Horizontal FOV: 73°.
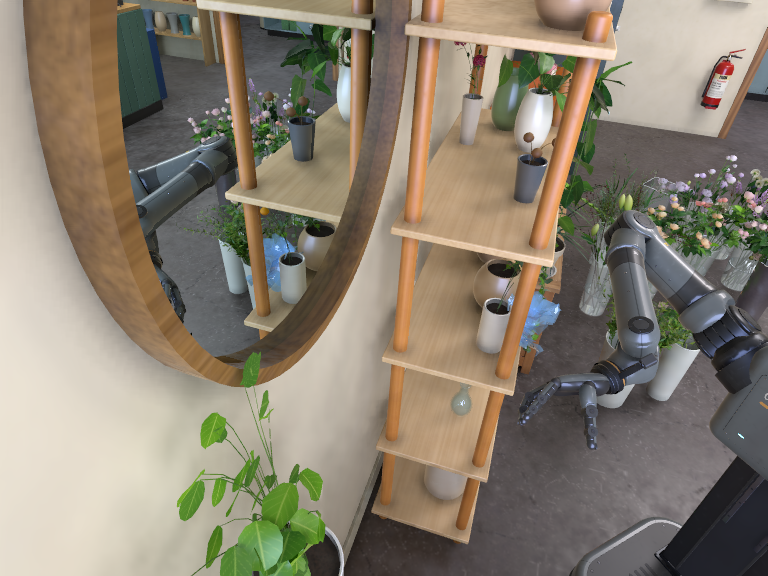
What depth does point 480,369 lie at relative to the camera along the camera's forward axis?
4.327ft

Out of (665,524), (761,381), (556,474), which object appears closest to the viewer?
(761,381)

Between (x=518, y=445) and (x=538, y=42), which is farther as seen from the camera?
(x=518, y=445)

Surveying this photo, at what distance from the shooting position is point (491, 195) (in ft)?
4.068

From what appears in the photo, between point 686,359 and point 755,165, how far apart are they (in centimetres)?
341.2

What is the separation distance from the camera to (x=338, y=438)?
127.8cm

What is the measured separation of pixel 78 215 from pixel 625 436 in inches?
91.06

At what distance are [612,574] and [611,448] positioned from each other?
28.38 inches

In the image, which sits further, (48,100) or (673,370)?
(673,370)

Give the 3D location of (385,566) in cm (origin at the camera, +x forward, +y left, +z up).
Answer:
(172.6, -0.5, -91.9)

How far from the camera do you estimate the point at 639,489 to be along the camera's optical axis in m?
2.000

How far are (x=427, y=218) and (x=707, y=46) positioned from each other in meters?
4.972

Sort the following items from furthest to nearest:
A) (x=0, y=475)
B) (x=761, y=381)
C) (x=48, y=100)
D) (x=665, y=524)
(x=665, y=524), (x=761, y=381), (x=0, y=475), (x=48, y=100)

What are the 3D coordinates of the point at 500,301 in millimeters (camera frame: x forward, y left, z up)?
(1300, -290, -34)

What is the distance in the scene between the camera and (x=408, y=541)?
179.6 cm

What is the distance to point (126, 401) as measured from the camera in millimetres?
463

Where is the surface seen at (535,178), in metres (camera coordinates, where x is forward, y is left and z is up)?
(1.171, -0.339, 0.245)

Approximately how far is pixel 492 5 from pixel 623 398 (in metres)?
1.815

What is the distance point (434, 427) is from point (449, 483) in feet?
0.875

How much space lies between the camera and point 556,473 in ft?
6.684

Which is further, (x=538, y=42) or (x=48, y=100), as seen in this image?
(x=538, y=42)

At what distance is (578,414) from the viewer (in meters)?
2.276

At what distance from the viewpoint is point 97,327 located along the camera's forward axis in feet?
1.338
